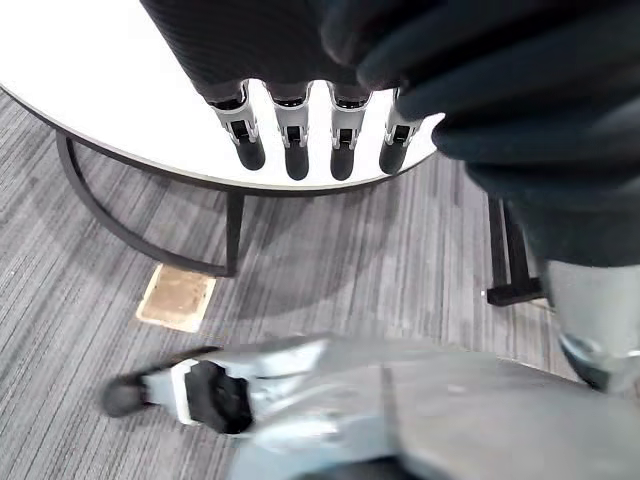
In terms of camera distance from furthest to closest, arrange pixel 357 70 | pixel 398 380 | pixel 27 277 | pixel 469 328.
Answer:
1. pixel 469 328
2. pixel 27 277
3. pixel 398 380
4. pixel 357 70

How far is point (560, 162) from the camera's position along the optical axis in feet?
0.220

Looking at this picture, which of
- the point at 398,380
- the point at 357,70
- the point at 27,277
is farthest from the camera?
the point at 27,277

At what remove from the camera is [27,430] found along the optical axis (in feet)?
1.515

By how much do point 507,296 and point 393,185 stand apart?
39.7cm

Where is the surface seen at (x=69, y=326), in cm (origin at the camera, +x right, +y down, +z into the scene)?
(-44.5, 13.2, 52.0)

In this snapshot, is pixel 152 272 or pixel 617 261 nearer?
pixel 617 261

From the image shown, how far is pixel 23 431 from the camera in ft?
1.511

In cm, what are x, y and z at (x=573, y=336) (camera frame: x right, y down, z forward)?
(8.9, 3.2, 11.0)

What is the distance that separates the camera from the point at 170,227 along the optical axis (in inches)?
24.20

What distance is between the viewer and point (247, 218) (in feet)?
2.178

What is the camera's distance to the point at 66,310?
20.74 inches

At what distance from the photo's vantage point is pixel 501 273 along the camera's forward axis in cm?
80.4

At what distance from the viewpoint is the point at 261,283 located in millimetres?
622

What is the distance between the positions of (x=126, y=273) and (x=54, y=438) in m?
0.274

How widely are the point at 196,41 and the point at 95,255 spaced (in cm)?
64.3

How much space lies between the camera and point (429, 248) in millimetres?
781

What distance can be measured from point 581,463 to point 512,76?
0.135 meters

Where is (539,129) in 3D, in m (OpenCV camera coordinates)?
(0.043, -0.024, 0.062)

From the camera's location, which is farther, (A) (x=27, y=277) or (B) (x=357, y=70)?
(A) (x=27, y=277)

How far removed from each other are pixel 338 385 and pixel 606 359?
128 millimetres

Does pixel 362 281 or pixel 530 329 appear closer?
pixel 362 281

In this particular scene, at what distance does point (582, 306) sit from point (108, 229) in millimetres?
705
